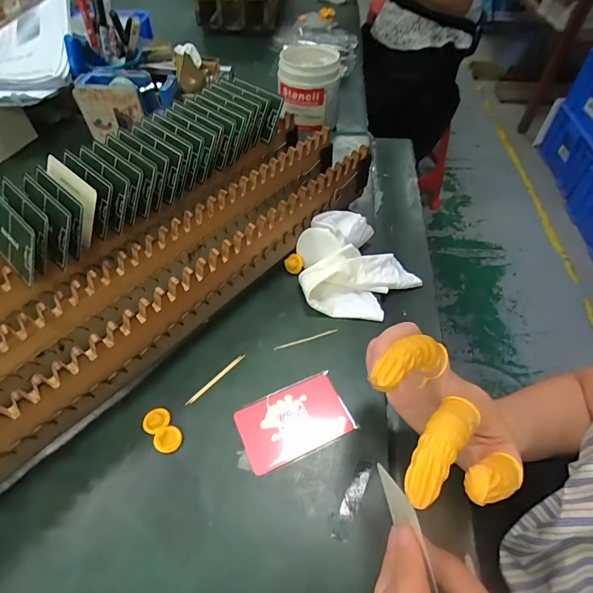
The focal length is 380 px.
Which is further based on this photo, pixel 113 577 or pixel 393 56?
pixel 393 56

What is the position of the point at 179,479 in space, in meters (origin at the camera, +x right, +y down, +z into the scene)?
(-0.087, 0.137, 0.285)

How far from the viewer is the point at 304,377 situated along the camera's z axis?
0.336 m

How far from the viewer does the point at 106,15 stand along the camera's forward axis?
546mm

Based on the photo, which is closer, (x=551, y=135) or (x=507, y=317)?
(x=507, y=317)

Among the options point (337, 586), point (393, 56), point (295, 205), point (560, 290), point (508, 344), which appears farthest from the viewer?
point (560, 290)

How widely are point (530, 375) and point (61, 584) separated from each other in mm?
1268

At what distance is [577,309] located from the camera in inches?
51.81

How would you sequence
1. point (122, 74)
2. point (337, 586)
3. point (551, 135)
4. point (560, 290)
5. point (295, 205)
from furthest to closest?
point (551, 135) → point (560, 290) → point (122, 74) → point (295, 205) → point (337, 586)

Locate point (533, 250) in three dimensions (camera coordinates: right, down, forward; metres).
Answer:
(0.903, -0.175, 1.452)

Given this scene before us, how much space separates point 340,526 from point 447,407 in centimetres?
13.1

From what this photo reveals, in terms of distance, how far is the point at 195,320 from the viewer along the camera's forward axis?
338 mm

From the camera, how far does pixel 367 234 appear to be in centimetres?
41.3

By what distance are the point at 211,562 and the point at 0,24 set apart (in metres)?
0.887

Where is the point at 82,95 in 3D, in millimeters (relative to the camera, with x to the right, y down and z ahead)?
(-283, -266, 505)

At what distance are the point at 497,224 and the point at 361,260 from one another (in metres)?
1.404

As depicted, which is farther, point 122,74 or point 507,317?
point 507,317

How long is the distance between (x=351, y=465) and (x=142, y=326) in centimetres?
19.2

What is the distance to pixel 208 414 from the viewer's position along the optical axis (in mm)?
315

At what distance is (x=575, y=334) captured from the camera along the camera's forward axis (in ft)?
4.116

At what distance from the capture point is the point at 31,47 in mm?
602

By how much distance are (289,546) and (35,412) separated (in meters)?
0.196

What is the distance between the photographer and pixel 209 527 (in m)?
0.266
